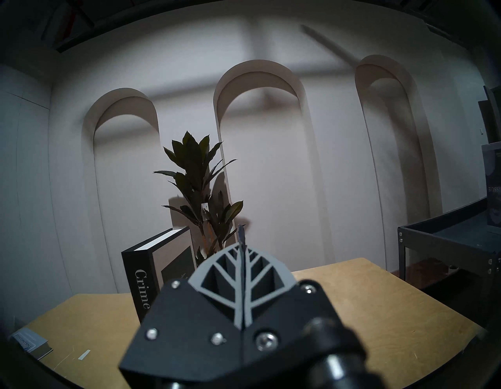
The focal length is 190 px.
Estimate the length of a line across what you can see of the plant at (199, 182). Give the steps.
Physical size ≈ 67.8 cm
Endpoints: (171, 151), (232, 220)
Size in pixels = √((232 − 171)² + (220 − 151)²) = 92 px
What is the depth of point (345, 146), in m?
1.551
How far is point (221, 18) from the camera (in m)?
1.557
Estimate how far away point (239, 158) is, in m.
1.749
